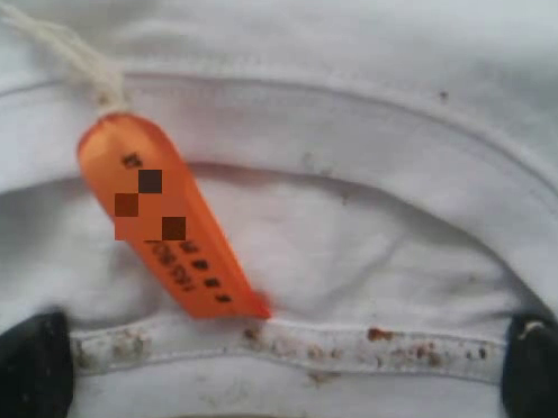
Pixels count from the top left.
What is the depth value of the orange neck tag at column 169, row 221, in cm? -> Approx. 10.5 cm.
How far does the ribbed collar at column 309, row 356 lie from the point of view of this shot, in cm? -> Approx. 12.6 cm.
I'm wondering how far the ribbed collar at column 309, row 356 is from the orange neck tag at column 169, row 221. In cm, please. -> Approx. 4.7 cm.
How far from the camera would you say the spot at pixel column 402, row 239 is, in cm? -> Approx. 11.9 cm.
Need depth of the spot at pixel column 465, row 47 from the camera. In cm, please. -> Approx. 10.5 cm.
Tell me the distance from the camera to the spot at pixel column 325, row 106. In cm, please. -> Approx. 11.0 cm.
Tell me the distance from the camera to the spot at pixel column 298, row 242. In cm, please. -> Approx. 11.9 cm.
